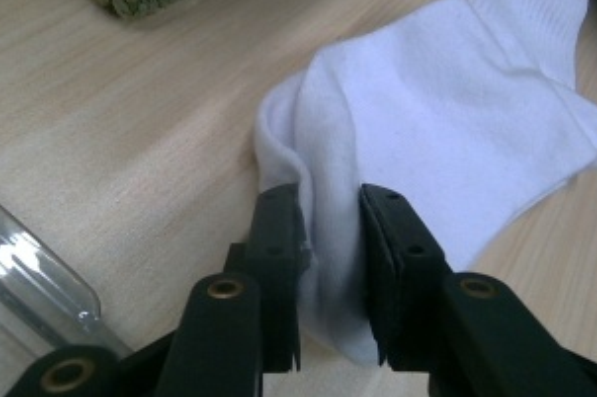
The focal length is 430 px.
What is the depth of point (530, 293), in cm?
15.3
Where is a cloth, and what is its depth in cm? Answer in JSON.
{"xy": [433, 109], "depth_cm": 15.6}
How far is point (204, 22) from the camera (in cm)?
12.9
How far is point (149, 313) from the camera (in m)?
0.095
